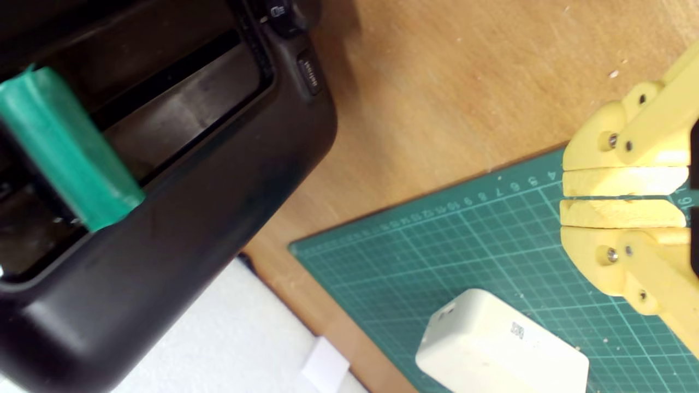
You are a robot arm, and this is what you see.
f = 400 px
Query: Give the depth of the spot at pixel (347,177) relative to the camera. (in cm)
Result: 40.7
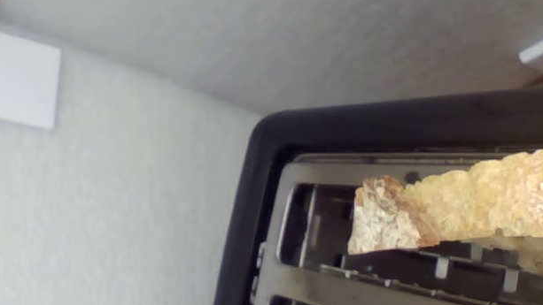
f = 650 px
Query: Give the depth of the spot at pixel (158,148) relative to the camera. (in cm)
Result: 57.3
